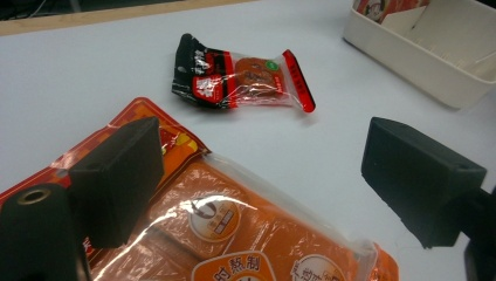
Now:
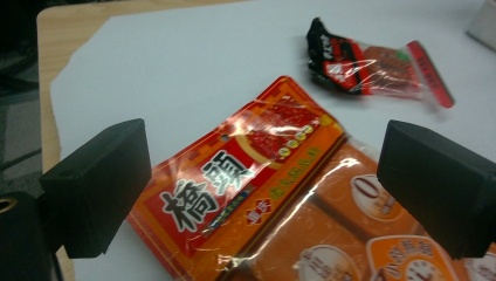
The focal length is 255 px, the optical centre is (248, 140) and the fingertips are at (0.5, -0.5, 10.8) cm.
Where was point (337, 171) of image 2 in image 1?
[177, 194]
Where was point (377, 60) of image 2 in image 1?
[246, 72]
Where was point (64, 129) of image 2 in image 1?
out of view
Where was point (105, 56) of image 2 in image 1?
out of view
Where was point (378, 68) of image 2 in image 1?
[246, 80]
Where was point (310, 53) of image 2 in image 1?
[177, 70]
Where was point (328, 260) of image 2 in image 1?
out of view
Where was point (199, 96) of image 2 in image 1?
[43, 128]
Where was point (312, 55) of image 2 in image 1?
[179, 72]
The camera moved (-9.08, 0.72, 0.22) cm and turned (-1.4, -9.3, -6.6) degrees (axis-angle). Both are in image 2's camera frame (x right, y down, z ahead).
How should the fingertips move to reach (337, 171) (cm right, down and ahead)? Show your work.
Match in image 1: (177, 194)
Lens distortion: small
Without the rotation = (177, 194) rotated by (1.4, 9.3, 6.6) degrees = (215, 180)
Shift in x = 215 - 337 = -122 px
Pixels from centre = 215 - 248 = -33 px
Depth = (focal length · move right - pixels from centre · move ahead) / shift = (255 · (-9.08) - (-33) · 0.22) / (-122) = (-2315.4 - (-7.26)) / (-122) = -2308.14 / (-122) = 18.9 cm
Right of the camera = (x - centre x) · depth / focal length = (337 - 248) · 18.9 / 255 = 6.6 cm
Down from the camera = (y - centre y) · depth / focal length = (171 - 140) · 18.9 / 255 = 2.3 cm
From the fingertips = (right, down, depth) - fingertips = (6.6, 2.3, 18.9) - (0.5, -0.5, 10.8) = (6.1, 2.8, 8.1) cm
Between the fingers? no
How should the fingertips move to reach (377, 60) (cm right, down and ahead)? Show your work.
Match in image 1: (246, 72)
Lens distortion: small
Without the rotation = (246, 72) rotated by (1.4, 9.3, 6.6) degrees = (296, 67)
Shift in x = 296 - 377 = -81 px
Pixels from centre = 296 - 248 = 48 px
Depth = (focal length · move right - pixels from centre · move ahead) / shift = (255 · (-9.08) - 48 · 0.22) / (-81) = (-2315.4 - 10.56) / (-81) = -2325.96 / (-81) = 28.7 cm
Right of the camera ≈ 14.6 cm
Down from the camera ≈ -9.2 cm
From the fingertips = (right, down, depth) - fingertips = (14.6, -9.2, 28.7) - (0.5, -0.5, 10.8) = (14.1, -8.7, 17.9) cm
Between the fingers? no
